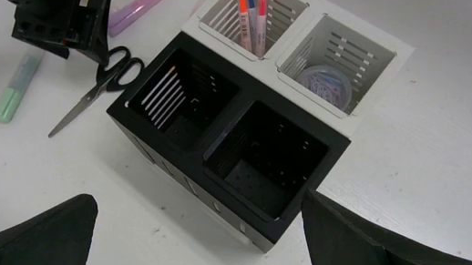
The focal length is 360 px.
Which of the pink highlighter at pixel 120,19 or the scissors at pixel 108,77 survives longer if the picture is cropped downward from its top?
a: the scissors b: the pink highlighter
a: the scissors
Suppose a tracker confused the two and placed the pink highlighter at pixel 120,19 at the green highlighter at pixel 6,106's location. In the image, is its error toward the right or left?
a: left b: right
a: left
If the image were cropped to keep only x < width / 2, would the scissors at pixel 108,77 be cut out?
a: no b: yes
a: no
Which word, left or right, makes 'the green highlighter at pixel 6,106 is not to the ___ of the gripper' true from the camera's view?
a: left b: right
b: right
